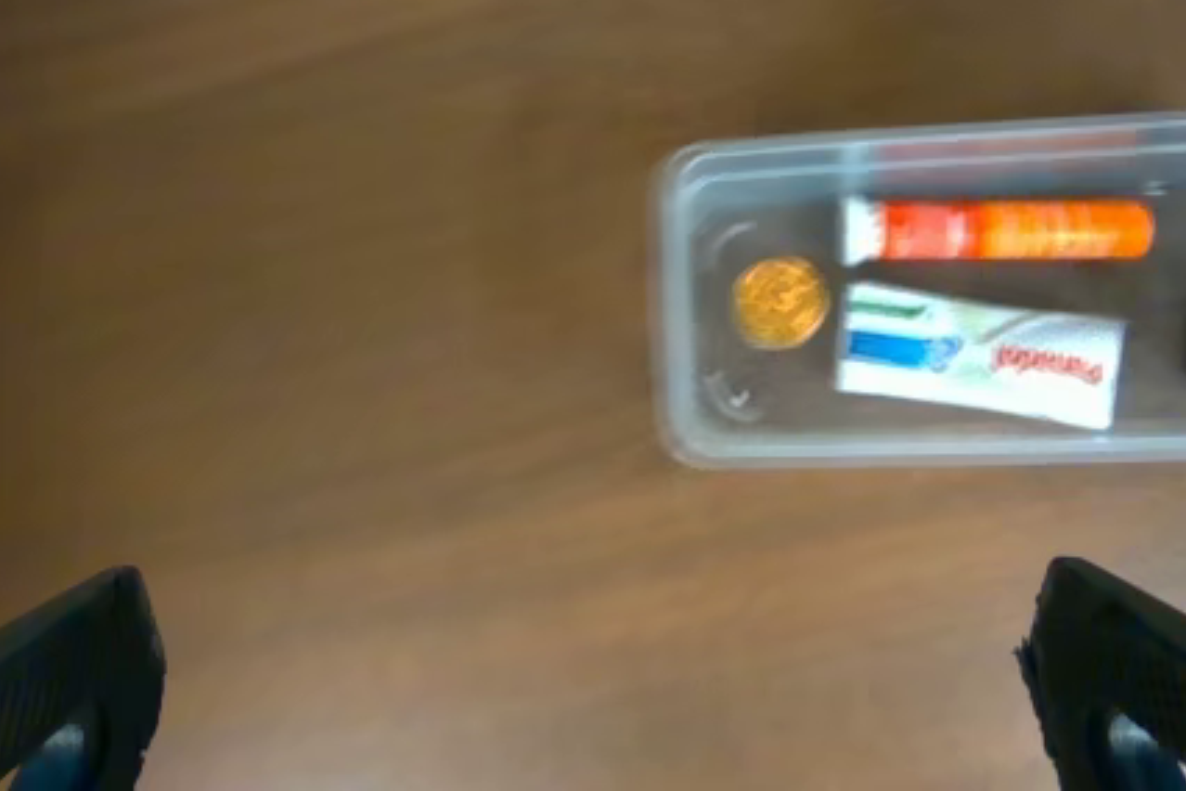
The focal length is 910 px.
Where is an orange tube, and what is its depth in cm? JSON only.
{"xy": [1000, 229], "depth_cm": 41.8}
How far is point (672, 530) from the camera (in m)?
0.450
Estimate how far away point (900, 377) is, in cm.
42.0
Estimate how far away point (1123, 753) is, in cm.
8.2
